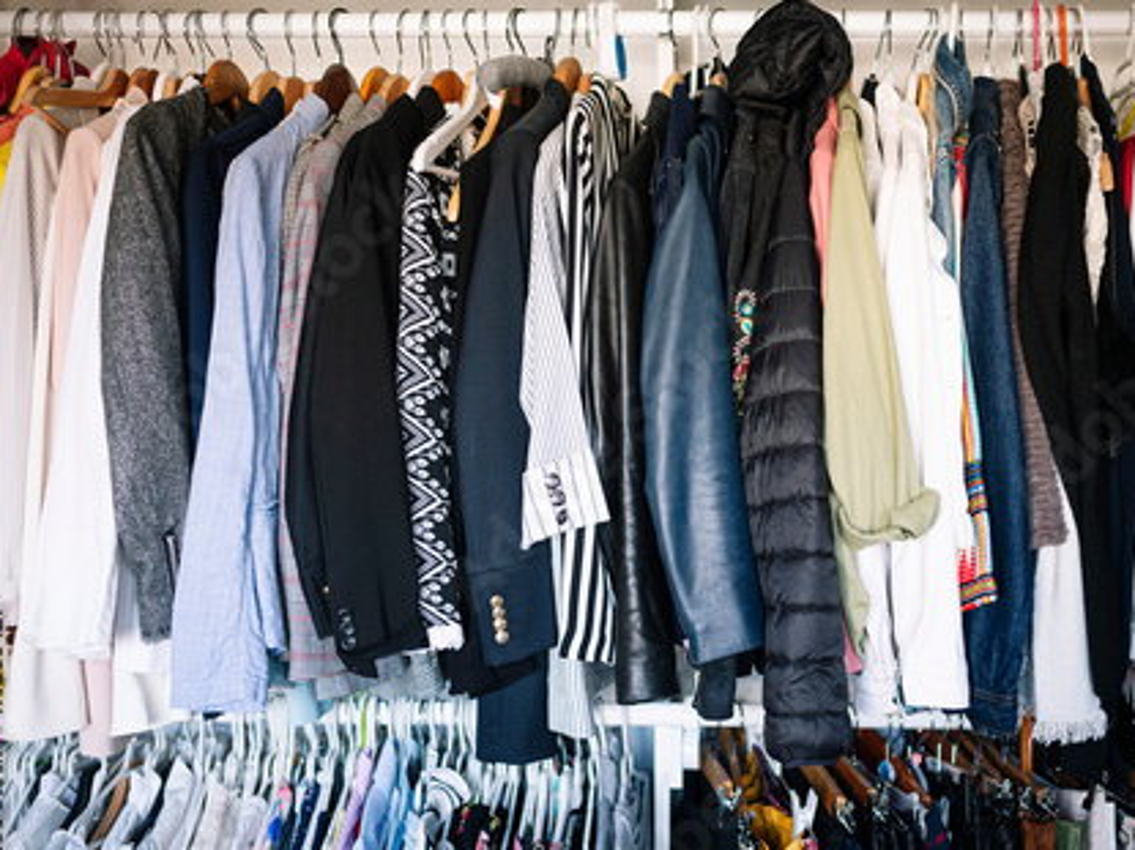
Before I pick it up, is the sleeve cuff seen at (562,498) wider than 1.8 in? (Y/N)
Y

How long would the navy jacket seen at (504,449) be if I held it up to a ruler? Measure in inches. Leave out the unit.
28.0

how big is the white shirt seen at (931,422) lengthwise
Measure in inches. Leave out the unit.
25.9

